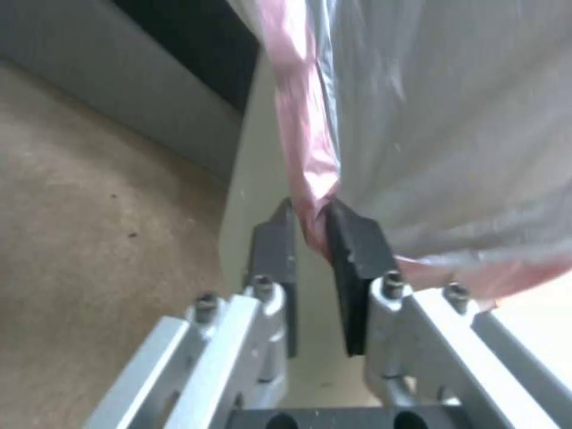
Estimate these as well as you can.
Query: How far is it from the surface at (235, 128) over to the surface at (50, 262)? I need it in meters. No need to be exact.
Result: about 0.46m
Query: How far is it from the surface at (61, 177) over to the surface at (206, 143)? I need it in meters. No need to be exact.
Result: about 0.34m
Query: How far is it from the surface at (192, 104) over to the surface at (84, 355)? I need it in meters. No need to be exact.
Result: about 0.46m
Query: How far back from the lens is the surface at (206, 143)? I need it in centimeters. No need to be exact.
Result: about 79cm
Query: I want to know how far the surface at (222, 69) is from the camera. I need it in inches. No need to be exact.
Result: about 26in
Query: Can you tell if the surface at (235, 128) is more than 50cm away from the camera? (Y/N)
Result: Y
